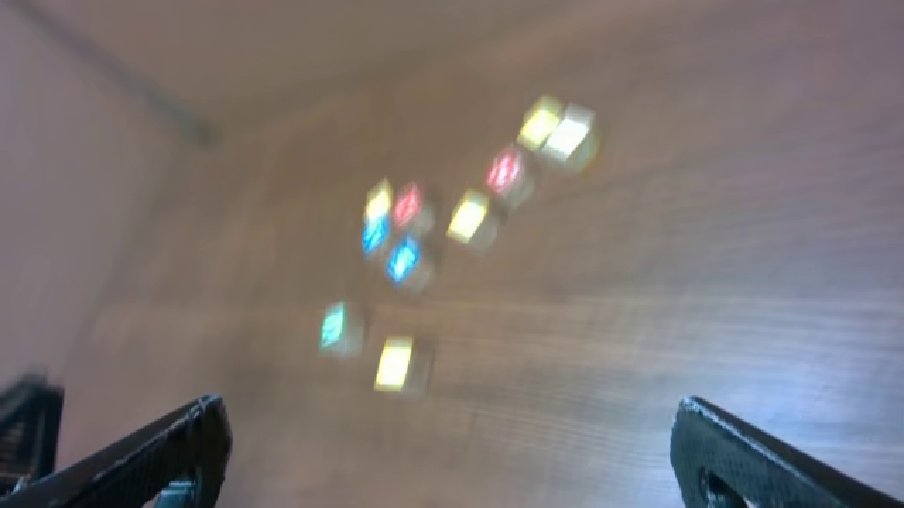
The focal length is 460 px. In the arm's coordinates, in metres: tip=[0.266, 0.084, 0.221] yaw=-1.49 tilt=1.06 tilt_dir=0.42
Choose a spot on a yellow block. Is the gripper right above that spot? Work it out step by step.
Yellow block: pixel (397, 350)
Going straight down, the gripper lands at: (652, 489)
Error right in the picture ≈ -0.173 m
Error up in the picture ≈ 0.105 m
Picture right, in the arm's axes = (cos(yaw), sin(yaw)) = (cos(-1.49), sin(-1.49)) = (0.081, -0.997)
Picture up, in the arm's axes = (-sin(yaw), cos(yaw)) = (0.997, 0.081)
Move = error right × picture right + error up × picture up = -0.173 × (0.081, -0.997) + 0.105 × (0.997, 0.081) = (0.091, 0.181) m
Goal = tip + move = (0.266, 0.084) + (0.091, 0.181) = (0.357, 0.265) m
Length of the move = √(0.091² + 0.181²) = 0.203 m
Lined up (within 0.02 m)? 0.203 ≥ 0.02, so no
